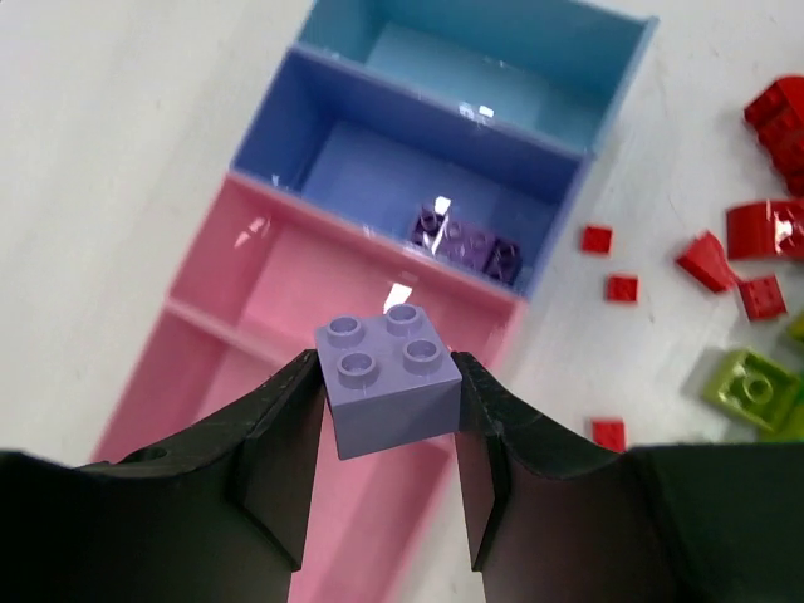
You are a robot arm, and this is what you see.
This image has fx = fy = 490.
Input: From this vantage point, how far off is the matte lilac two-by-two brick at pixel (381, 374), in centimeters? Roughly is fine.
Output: 12 cm from the camera.
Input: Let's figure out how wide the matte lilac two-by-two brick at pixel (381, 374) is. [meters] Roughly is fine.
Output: Maybe 0.03 m.
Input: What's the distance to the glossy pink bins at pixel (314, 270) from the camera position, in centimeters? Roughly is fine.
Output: Looks like 31 cm.
